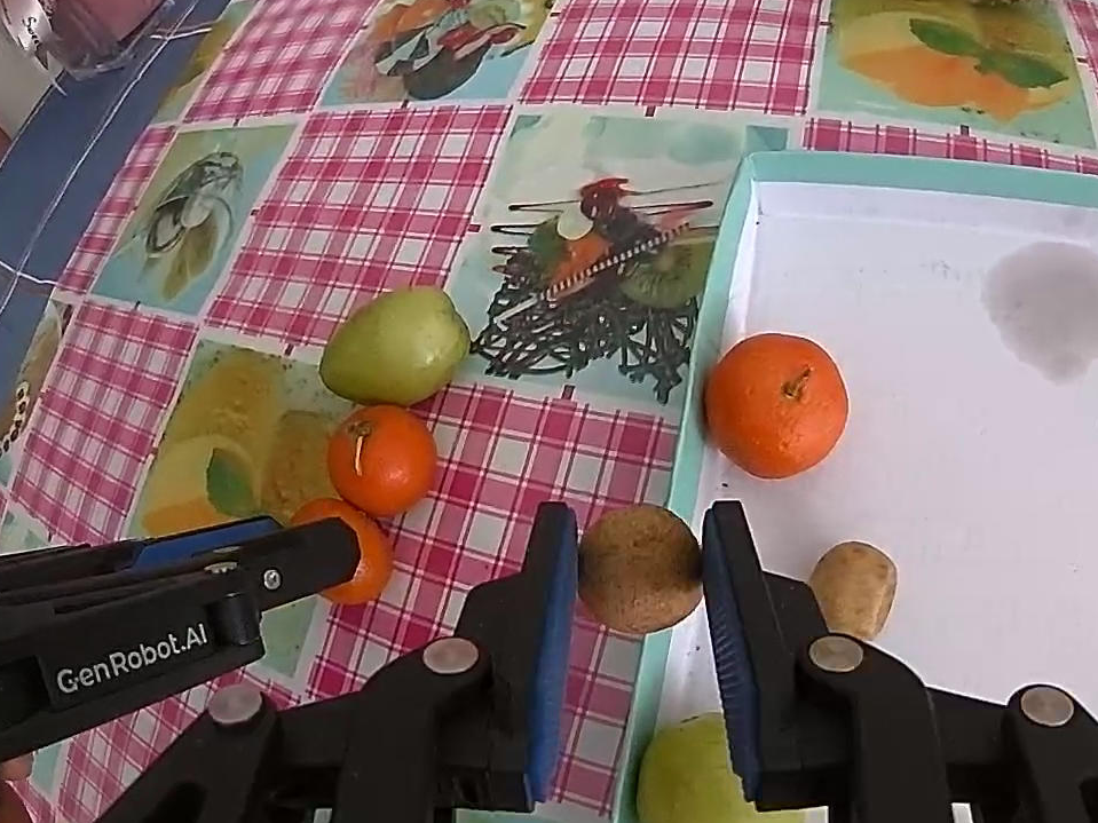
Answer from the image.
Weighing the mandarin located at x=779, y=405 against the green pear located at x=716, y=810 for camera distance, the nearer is the green pear.
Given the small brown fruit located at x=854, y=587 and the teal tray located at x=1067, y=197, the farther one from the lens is the teal tray.
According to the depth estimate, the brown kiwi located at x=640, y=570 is 11.8 cm from the camera.
